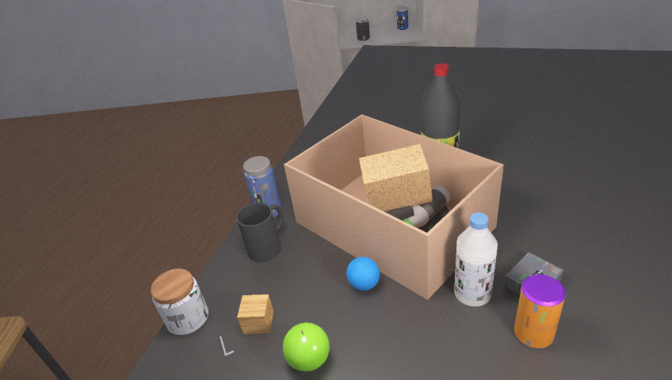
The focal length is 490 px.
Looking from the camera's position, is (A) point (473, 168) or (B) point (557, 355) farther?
(A) point (473, 168)

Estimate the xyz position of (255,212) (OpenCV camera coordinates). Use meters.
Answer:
(-0.179, 0.050, 1.083)

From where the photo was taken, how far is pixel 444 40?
247.4 centimetres

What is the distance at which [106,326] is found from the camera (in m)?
2.053

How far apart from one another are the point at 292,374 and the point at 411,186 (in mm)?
408

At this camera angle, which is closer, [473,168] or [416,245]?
[416,245]

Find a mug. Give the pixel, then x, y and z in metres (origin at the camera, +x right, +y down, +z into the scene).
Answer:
[262,233], at (-0.155, 0.093, 1.029)

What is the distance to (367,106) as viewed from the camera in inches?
62.38

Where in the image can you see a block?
[255, 314]

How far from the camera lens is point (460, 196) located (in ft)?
3.615

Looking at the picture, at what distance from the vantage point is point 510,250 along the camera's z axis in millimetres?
1020

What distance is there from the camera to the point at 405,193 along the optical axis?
95.4 centimetres

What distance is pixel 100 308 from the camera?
2138 mm

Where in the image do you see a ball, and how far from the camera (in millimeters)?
(363, 273), 938 millimeters

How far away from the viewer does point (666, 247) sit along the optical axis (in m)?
0.979

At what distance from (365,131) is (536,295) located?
23.44 inches

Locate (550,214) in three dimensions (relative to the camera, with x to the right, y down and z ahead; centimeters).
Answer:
(48.2, 5.4, 109.2)

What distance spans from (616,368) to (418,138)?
577 mm

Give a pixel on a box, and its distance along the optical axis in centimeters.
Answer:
[396, 178], 91.9 centimeters

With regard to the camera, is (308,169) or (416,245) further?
(308,169)

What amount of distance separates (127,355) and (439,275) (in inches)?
59.08
